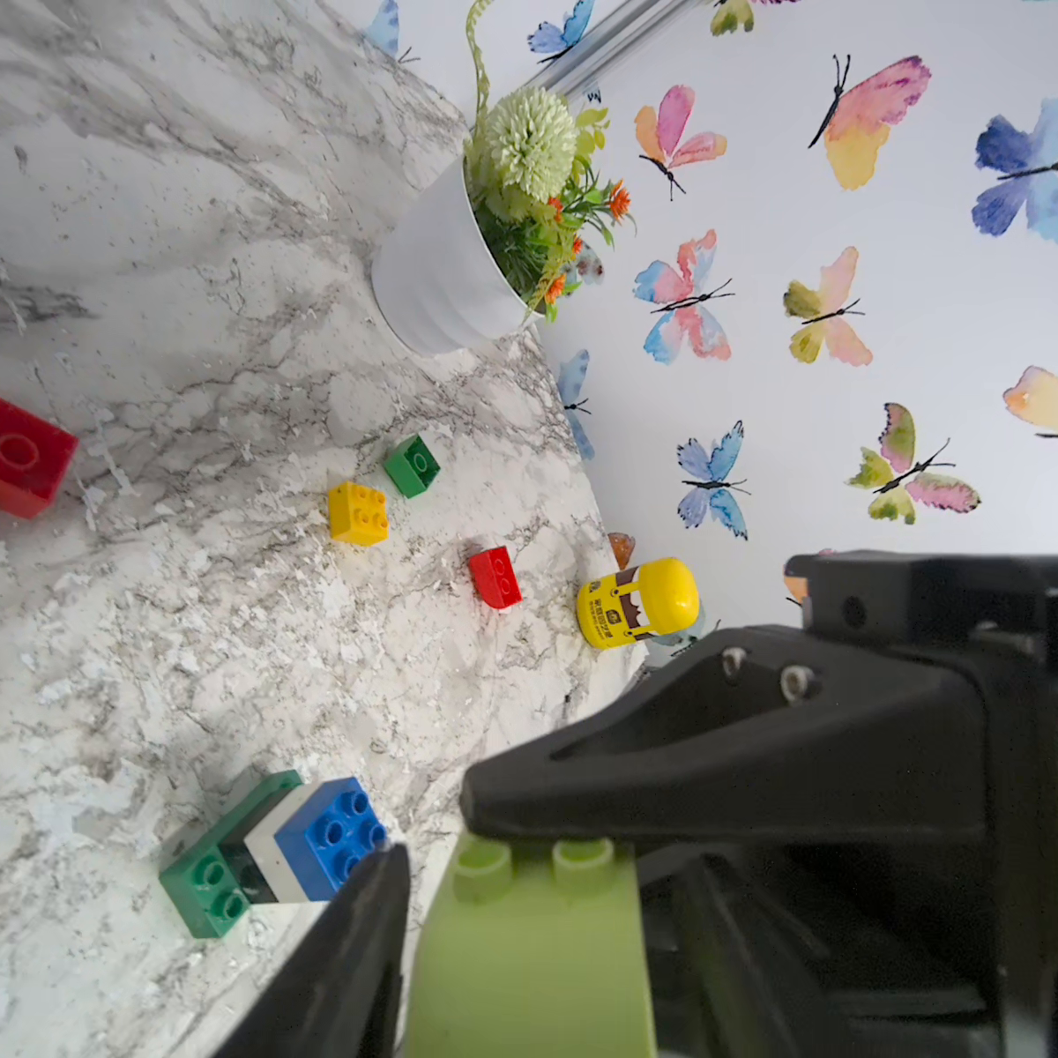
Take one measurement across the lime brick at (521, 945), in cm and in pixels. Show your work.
Actual size ~ 2.8 cm
Edge pixels: (419, 945), (642, 945)
Apparent size = 642 - 419 = 223 px
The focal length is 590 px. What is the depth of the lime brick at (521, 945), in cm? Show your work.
Depth = focal length * actual size / apparent size = 590 * 2.8 / 223 = 7.4 cm
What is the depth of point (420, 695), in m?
0.408
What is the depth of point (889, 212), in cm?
64.2
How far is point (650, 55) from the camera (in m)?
0.701
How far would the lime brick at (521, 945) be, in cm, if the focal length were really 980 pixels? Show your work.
Depth = focal length * actual size / apparent size = 980 * 2.8 / 223 = 12.3 cm
